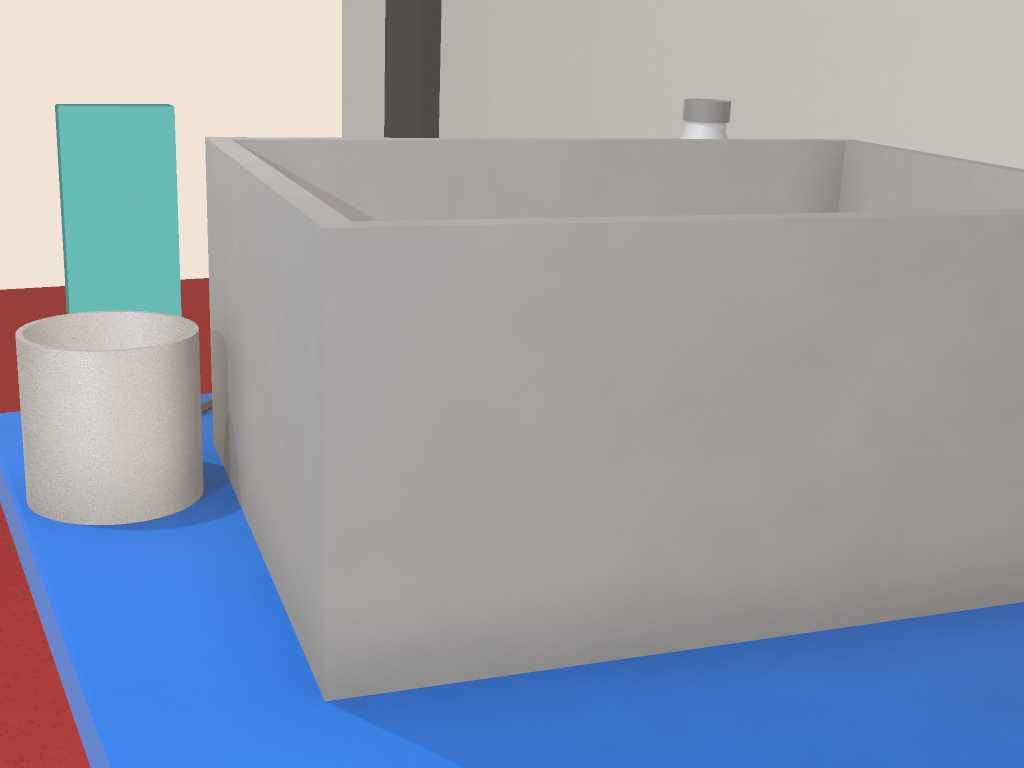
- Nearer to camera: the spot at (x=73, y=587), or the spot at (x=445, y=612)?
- Comparing how far the spot at (x=73, y=587) and the spot at (x=445, y=612) are from the camera, the nearer is the spot at (x=445, y=612).
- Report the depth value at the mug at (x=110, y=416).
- Judging by eye, the mug at (x=110, y=416) is 604 millimetres from the camera.
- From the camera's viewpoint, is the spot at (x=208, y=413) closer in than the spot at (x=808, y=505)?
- no
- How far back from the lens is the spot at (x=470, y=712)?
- The spot at (x=470, y=712) appears at a camera distance of 464 millimetres.
